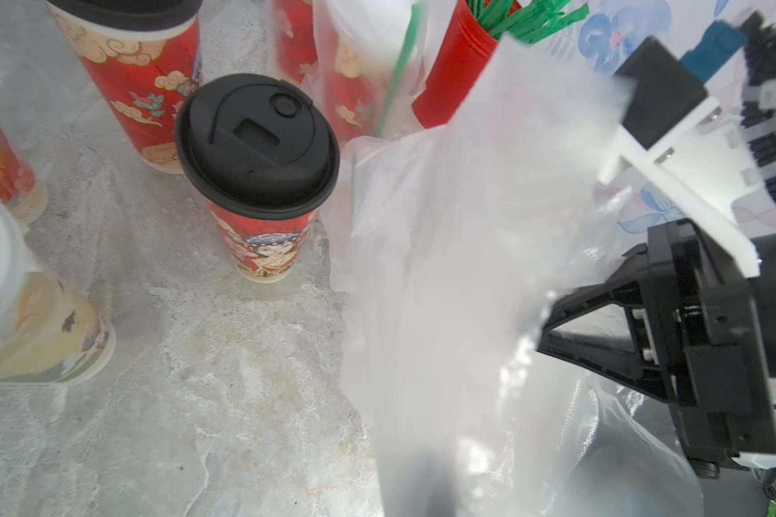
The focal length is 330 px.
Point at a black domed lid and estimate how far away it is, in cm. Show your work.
Location: (257, 146)
Edge pixels: (245, 216), (268, 77)
Span in pixels = √((268 − 245)² + (216 − 77)²) = 141 px
Physical span ≈ 8.2 cm
Depth = focal length × physical span ÷ span in pixels = 330 × 8.2 ÷ 141 = 19.2 cm
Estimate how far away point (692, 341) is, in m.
0.136
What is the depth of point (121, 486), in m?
0.246
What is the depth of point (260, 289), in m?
0.329
